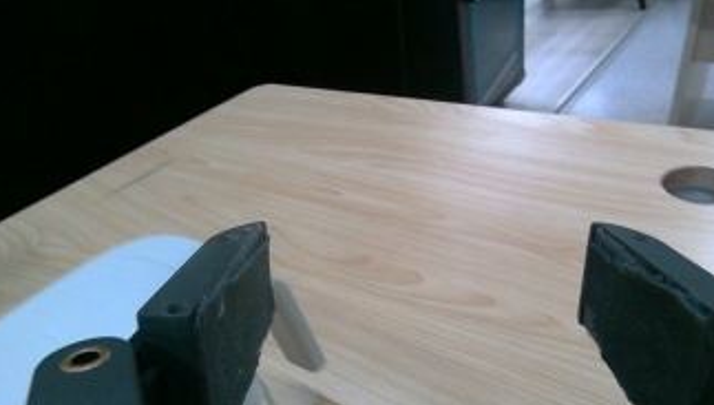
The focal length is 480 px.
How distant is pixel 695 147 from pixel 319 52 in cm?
119.7

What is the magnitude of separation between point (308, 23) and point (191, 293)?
1391 mm

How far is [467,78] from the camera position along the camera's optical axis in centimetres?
153.2

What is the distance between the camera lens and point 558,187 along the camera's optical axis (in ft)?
1.147

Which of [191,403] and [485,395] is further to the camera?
[485,395]

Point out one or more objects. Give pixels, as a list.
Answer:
- white lid [54,317]

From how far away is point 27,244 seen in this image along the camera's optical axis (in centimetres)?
43.8

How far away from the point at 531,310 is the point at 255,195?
0.259 metres

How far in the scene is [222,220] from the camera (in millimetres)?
406

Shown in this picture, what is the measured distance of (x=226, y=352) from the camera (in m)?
0.075

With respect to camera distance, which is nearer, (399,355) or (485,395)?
(485,395)

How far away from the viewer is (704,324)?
0.061 m

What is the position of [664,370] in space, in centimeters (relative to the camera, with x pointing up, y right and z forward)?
(-2.6, 4.7, 6.9)

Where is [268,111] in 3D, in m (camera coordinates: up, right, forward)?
(0.108, -0.105, 0.592)

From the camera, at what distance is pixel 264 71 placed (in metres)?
1.236

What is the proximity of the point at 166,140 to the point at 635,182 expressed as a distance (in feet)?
1.612

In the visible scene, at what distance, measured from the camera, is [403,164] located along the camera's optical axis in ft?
1.386

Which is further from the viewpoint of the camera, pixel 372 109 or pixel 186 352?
pixel 372 109
